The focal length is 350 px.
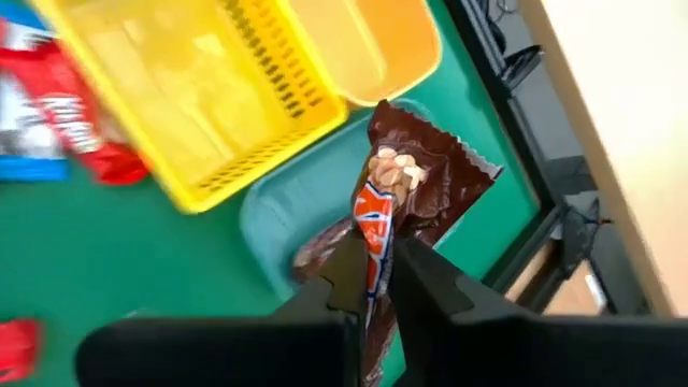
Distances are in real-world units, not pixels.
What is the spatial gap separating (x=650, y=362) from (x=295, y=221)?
23.4 cm

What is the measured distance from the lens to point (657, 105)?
1.742ft

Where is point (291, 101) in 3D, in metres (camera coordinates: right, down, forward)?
(-0.036, -0.066, 0.250)

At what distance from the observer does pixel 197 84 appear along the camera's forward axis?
9.15 inches

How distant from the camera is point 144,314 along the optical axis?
0.690 ft

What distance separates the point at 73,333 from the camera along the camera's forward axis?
0.194 m

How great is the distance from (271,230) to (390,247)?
16.9 centimetres

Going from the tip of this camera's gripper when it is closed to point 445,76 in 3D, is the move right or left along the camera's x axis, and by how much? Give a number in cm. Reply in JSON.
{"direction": "right", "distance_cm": 9.3}

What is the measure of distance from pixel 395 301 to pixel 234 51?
218 millimetres

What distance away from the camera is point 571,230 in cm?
40.1

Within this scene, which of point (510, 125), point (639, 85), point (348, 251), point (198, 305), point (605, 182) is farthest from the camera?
point (639, 85)

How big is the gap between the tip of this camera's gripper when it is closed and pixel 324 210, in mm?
163

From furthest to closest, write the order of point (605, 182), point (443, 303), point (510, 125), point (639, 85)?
point (639, 85)
point (605, 182)
point (510, 125)
point (443, 303)

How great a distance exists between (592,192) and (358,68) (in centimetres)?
36.4

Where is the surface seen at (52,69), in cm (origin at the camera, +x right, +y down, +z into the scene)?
(-15.1, -6.5, 18.0)

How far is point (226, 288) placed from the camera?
234 millimetres

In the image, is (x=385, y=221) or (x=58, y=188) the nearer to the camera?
(x=385, y=221)

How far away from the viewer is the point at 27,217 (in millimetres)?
188

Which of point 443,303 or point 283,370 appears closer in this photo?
point 283,370

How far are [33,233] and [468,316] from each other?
0.754 ft

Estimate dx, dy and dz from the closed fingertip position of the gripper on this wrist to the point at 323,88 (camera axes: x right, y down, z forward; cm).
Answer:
(-2.3, -8.5, 11.2)

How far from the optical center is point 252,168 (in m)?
0.203

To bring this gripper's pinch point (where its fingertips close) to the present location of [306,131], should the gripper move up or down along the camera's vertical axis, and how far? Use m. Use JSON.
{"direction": "up", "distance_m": 0.058}

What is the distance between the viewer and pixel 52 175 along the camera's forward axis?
0.191 meters

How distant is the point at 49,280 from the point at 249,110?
6.07 inches

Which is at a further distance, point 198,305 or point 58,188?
point 198,305

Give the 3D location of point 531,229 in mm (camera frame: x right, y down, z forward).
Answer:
(209, 40, 385)
